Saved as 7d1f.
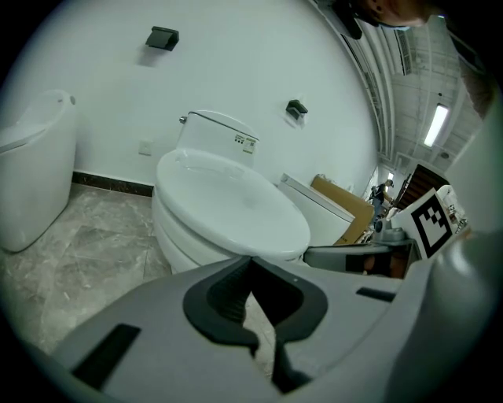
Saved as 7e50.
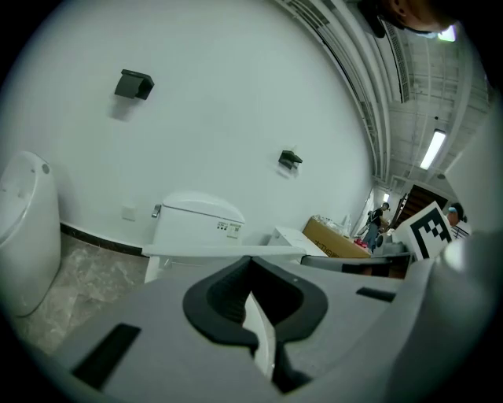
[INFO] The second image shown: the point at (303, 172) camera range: 43.2 inches
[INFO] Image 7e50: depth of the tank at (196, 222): 17.9 inches
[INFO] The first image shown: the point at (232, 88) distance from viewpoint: 25.1 inches
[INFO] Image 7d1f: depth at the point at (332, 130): 48.1 inches
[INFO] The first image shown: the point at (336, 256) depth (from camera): 3.8 inches
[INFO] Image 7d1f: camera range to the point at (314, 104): 37.4 inches
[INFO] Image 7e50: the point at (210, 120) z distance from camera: 23.7 inches
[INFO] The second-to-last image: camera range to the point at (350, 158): 70.1 inches
